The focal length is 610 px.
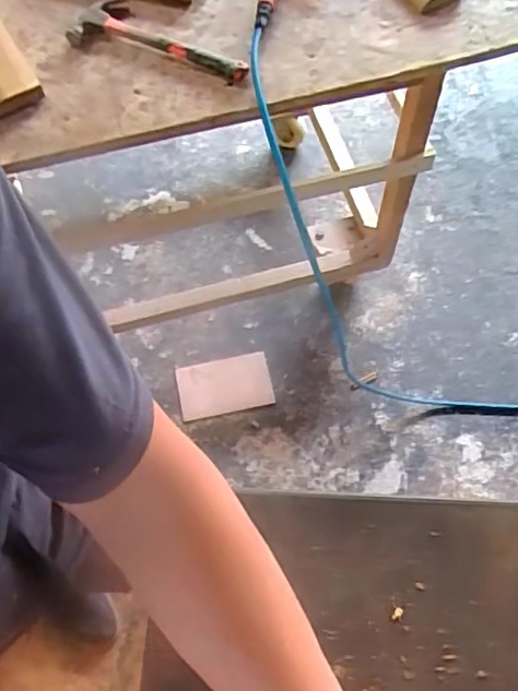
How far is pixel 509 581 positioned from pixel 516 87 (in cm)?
199.0

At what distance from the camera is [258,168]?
1.887 meters

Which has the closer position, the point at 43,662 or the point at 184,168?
the point at 43,662

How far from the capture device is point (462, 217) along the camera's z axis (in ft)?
5.821

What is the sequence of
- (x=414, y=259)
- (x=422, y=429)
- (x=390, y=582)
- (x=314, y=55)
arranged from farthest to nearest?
1. (x=414, y=259)
2. (x=422, y=429)
3. (x=314, y=55)
4. (x=390, y=582)

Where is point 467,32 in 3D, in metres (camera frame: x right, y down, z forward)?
(0.314, -0.471, 0.947)

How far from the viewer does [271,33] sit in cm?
97.4

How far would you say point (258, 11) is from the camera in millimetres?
976

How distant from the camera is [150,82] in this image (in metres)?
0.927

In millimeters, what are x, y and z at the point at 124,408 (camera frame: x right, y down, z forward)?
(-71, 34, 324)

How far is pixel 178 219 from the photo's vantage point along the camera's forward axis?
126.6 centimetres

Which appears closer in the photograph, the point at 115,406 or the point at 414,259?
the point at 115,406

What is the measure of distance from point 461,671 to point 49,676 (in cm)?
109.4

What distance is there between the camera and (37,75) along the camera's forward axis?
921 mm

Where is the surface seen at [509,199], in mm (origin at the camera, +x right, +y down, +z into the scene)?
(736, -427, 1814)

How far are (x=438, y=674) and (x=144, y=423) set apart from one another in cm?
29.1

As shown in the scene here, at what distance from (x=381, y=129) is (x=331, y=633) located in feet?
5.929

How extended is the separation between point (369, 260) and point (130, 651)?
1033 mm

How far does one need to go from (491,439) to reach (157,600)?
4.167ft

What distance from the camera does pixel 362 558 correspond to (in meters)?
0.472

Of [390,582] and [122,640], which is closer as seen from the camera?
[390,582]

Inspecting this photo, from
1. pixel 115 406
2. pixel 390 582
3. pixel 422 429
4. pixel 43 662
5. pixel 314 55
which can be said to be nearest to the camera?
pixel 115 406

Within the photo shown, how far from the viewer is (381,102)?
6.241 ft
